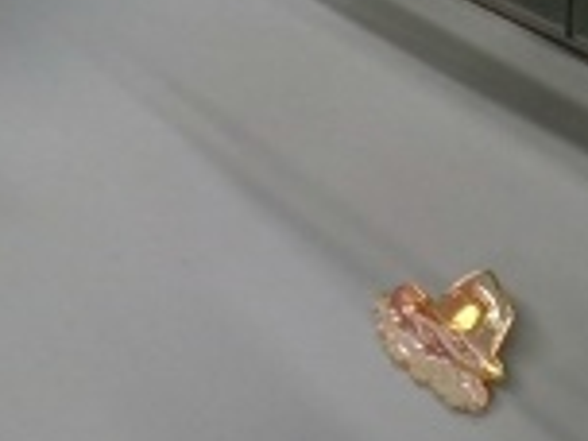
For this image, determine the depth of pixel (311, 210).
A: 245mm
B: 154mm
=> A: 245mm
Which sits closer to the camera, pixel (295, 71) or pixel (125, 295), in this frame?
A: pixel (125, 295)
B: pixel (295, 71)
=> A: pixel (125, 295)
Seen from the camera, which is farther off, pixel (458, 17) or pixel (562, 264)?
A: pixel (562, 264)
B: pixel (458, 17)
=> B: pixel (458, 17)
Can you tell how far pixel (98, 164) is from the camera?
A: 895mm
B: 1610mm
C: 277mm
D: 498mm
=> C: 277mm
